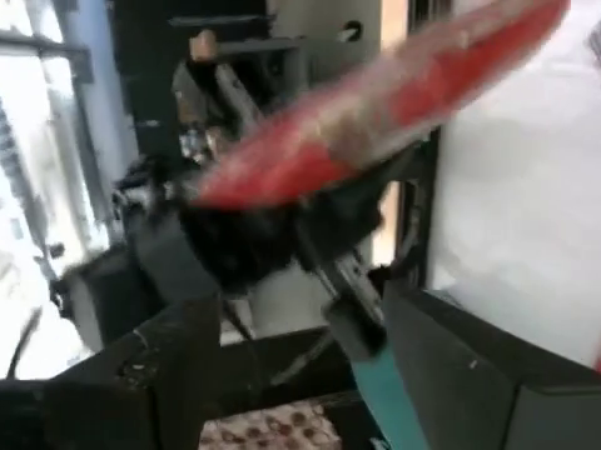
Prompt: Which is the far one, the spot at 123,105 or the spot at 597,86?
[1] the spot at 597,86 [2] the spot at 123,105
Response: [2] the spot at 123,105

Prompt: What's the distance to the spot at 6,331 from the camera position?
[1] 1.6 metres [2] 15.7 metres [3] 3.4 metres [4] 7.3 metres
Response: [3] 3.4 metres

Prompt: The spot at 264,44 is less than 1.8 metres from camera, true?
[1] No [2] Yes
Response: [1] No

Prompt: Range to the spot at 402,180?
[1] 2.1 metres [2] 0.6 metres [3] 3.9 metres [4] 1.1 metres
Response: [2] 0.6 metres

Prompt: Looking at this photo, what's the depth of the spot at 117,103?
[1] 2.4 metres [2] 3.9 metres
Response: [2] 3.9 metres

Prompt: Find the depth of the spot at 40,186.
[1] 3.6 metres [2] 6.1 metres
Response: [1] 3.6 metres

